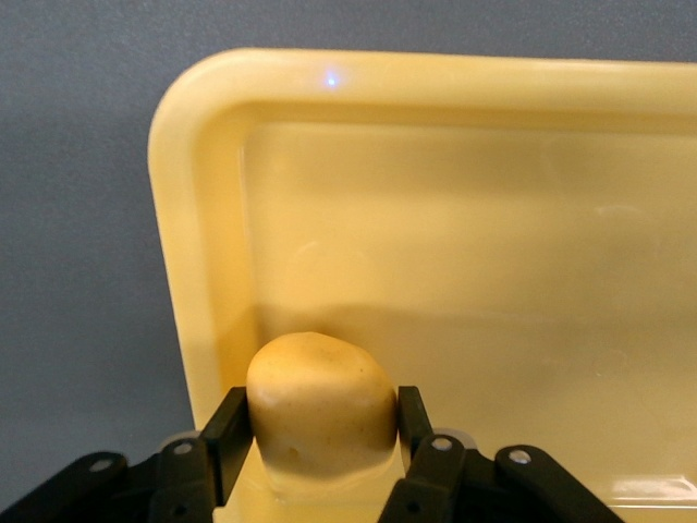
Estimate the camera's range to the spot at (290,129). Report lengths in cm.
15.3 centimeters

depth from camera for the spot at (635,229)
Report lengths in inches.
6.8 inches

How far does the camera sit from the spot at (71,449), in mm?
229 millimeters

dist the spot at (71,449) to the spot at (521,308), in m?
0.246 meters

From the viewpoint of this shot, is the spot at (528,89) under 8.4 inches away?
yes

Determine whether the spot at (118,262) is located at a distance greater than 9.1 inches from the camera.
no

